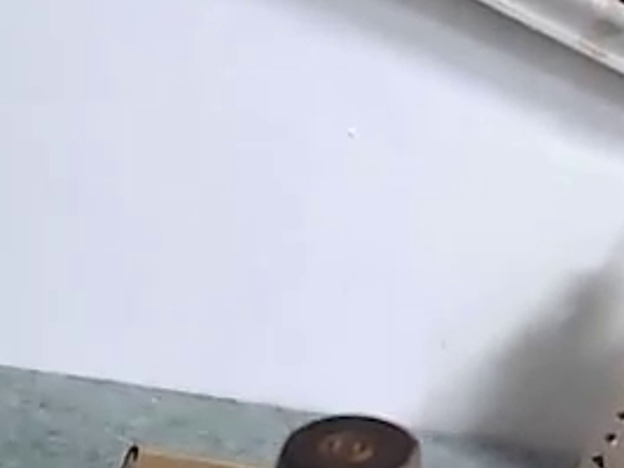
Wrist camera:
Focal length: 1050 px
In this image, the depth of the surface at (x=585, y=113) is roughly 60 centimetres.
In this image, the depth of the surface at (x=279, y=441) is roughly 54 centimetres.
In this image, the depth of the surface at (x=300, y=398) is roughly 58 centimetres.
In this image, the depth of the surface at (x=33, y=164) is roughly 47 centimetres.
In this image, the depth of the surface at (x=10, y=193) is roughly 47 centimetres.
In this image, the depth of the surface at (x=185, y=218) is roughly 51 centimetres.
